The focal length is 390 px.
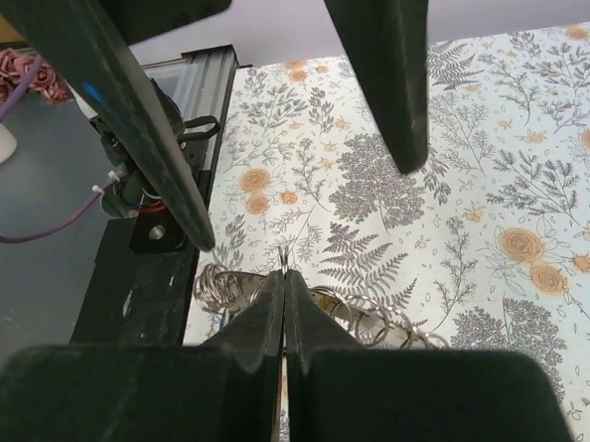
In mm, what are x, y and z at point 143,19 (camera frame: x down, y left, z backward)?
(-64, 48, -124)

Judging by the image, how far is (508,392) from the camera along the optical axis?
0.102ft

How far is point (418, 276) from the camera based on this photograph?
38.2 cm

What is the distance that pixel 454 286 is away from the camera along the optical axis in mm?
370

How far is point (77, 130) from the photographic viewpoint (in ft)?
2.06

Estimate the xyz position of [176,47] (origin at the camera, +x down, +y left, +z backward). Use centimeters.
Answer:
(-30.9, 21.1, -69.2)

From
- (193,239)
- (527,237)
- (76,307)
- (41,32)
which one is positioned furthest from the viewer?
(76,307)

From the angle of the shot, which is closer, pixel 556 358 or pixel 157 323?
pixel 556 358

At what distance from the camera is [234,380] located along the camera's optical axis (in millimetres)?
39

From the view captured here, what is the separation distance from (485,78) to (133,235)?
51.1cm

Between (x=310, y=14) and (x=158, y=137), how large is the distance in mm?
632

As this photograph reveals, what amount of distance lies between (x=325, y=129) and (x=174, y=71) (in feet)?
1.09

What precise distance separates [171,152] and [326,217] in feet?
1.15

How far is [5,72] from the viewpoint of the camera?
25.24 inches

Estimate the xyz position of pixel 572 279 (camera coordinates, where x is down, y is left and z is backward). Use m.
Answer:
(0.054, -0.254, -0.356)

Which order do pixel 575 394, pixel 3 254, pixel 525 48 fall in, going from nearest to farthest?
pixel 575 394 < pixel 3 254 < pixel 525 48

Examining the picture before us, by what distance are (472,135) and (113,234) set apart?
459 millimetres

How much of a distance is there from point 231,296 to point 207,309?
0.03 m

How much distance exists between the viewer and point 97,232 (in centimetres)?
48.5

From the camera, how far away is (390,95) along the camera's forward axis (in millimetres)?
111

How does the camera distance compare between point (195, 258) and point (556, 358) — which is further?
point (195, 258)

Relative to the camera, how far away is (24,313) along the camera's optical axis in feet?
1.41

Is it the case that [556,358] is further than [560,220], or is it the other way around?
[560,220]
